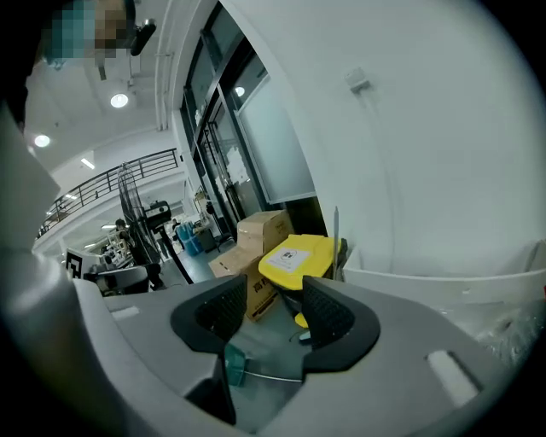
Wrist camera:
Input: Which one is closer to the lens, the surface at column 188, row 206 or the surface at column 250, row 241, in this image?
Output: The nearer one is the surface at column 250, row 241.
Input: the surface at column 282, row 263 or the surface at column 345, row 270 nearer to camera
Output: The surface at column 345, row 270, it seems.
Input: Which is more close to camera, the surface at column 177, row 185 or the surface at column 251, row 141?
Output: Pretty sure it's the surface at column 251, row 141.
Input: Is the surface at column 340, row 173 more distant from the camera than 30cm?
Output: Yep
Input: Give an estimate of the distance between the surface at column 251, row 141 and the surface at column 250, row 241. Measure in centimeters.
Output: About 117cm, straight-line.
Input: How far is the surface at column 345, row 270 located from the surface at column 188, row 206? Measure in centimeters.
Output: The distance is about 500cm.
Input: Quick check: how far is the surface at column 177, row 185 from the surface at column 340, row 173? Measure in centimeters.
Output: Around 485cm.
